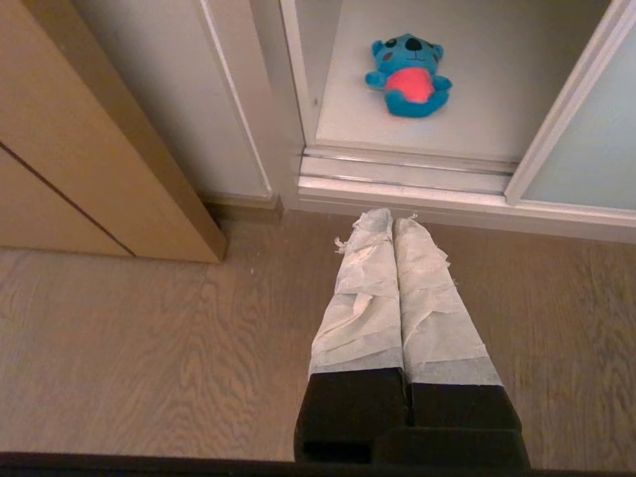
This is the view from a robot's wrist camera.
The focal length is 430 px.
1. How far into the scene is the red belly at (411, 76), counting from the camera?
(A) 113 cm (B) 76 cm
B
2. I want to know how far the point at (608, 291) is from the camera.
(A) 67 cm (B) 102 cm
A
3. How far is the point at (116, 401) from me, looking through this camera?
(A) 255 cm (B) 134 cm (C) 71 cm
C
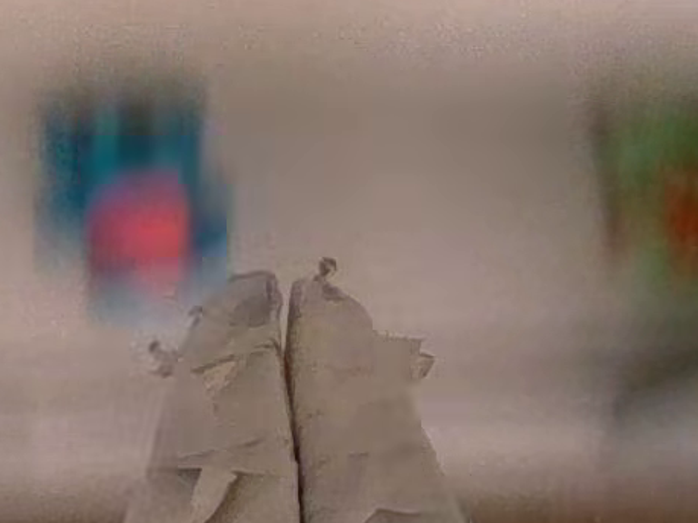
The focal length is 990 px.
4. How far into the scene is the blue toy at (134, 199), counting from the camera?
(A) 76 cm (B) 123 cm
A
5. I want to know how far the point at (224, 122) is from the camera.
(A) 20 cm (B) 41 cm (C) 9 cm (D) 85 cm
D
6. How far is the point at (295, 8) from me, looking through this camera?
(A) 35 cm (B) 18 cm
A
